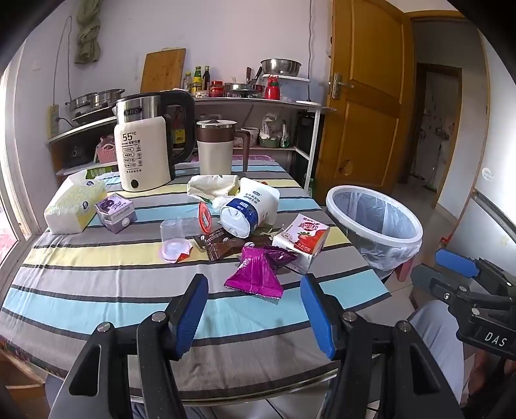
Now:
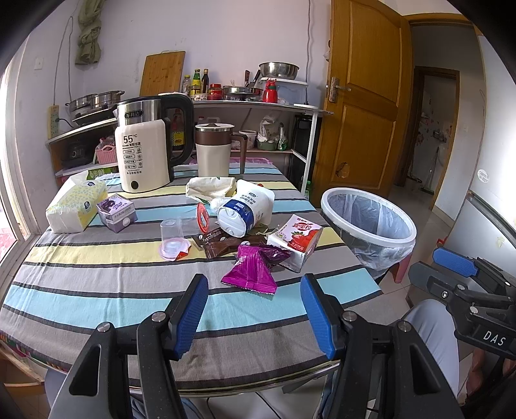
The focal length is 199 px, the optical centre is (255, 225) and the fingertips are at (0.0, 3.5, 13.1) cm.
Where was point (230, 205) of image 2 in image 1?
[233, 204]
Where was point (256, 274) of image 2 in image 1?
[261, 277]
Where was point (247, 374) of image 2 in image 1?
[252, 383]
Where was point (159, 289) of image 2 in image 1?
[159, 293]
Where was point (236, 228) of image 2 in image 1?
[240, 228]
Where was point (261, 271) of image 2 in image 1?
[267, 274]
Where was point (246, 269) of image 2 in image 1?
[251, 272]
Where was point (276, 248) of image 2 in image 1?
[282, 250]
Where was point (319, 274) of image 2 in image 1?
[326, 276]
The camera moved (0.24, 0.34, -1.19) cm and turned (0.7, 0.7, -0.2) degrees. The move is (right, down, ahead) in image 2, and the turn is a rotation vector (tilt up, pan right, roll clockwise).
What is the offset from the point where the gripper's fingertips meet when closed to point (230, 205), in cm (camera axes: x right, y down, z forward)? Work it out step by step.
In image 1: (233, 204)
Lens distortion: small
With the camera's turn undone = (233, 204) rotated by (-0.7, -0.7, 0.2) degrees = (231, 206)
Shift in x = 231 - 230 = 1 px, too small to triangulate
Depth by eye ≈ 25.0 cm
Right of the camera ≈ -3.3 cm
Down from the camera ≈ -2.6 cm
Offset = (right, down, depth) - fingertips = (-3.3, -2.6, 25.0) - (0.0, 3.5, 13.1) = (-3.3, -6.1, 11.9) cm
If I closed now, would that point be between the fingertips? no
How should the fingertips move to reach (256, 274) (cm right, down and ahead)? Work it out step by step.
In image 1: (261, 277)
Lens distortion: small
With the camera's turn undone = (261, 277) rotated by (-0.7, -0.7, 0.2) degrees = (258, 280)
Shift in y = 280 - 274 = 6 px, too small to triangulate
Depth by eye ≈ 20.7 cm
Right of the camera = (x - centre x) · depth / focal length = (256 - 255) · 20.7 / 199 = 0.1 cm
Down from the camera = (y - centre y) · depth / focal length = (274 - 225) · 20.7 / 199 = 5.1 cm
Offset = (right, down, depth) - fingertips = (0.1, 5.1, 20.7) - (0.0, 3.5, 13.1) = (0.1, 1.6, 7.6) cm
If I closed now, would that point be between the fingertips? no
